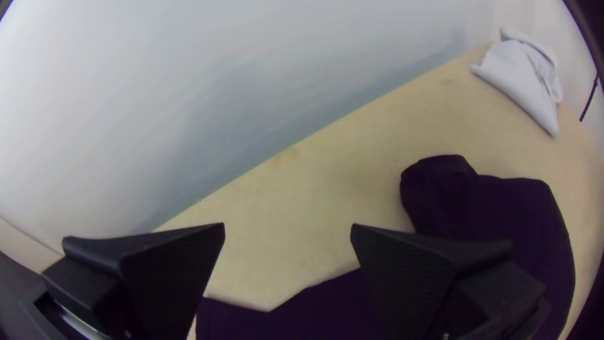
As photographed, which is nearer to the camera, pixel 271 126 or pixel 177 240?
pixel 177 240

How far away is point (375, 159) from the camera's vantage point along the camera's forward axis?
0.26 metres

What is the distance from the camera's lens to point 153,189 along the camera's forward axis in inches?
17.03

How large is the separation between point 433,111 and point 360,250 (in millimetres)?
276

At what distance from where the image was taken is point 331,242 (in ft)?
0.76

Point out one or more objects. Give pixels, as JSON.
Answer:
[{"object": "dark t-shirt", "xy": [503, 214]}]

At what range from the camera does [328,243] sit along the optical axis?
230 millimetres

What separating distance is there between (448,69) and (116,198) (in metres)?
0.77

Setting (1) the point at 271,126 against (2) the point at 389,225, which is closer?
(2) the point at 389,225

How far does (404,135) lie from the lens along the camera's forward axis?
26.0 centimetres

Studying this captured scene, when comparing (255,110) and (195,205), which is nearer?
(195,205)

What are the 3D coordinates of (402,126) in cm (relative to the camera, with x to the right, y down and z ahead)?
(16.3, -6.7, 26.8)

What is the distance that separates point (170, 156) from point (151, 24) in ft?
0.85

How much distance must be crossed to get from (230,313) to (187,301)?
0.19 m

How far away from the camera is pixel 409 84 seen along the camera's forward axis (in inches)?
11.85

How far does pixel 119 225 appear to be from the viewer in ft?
1.53

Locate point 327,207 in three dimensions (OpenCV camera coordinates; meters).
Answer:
(0.049, 0.039, 0.253)

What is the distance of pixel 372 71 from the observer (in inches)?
16.16
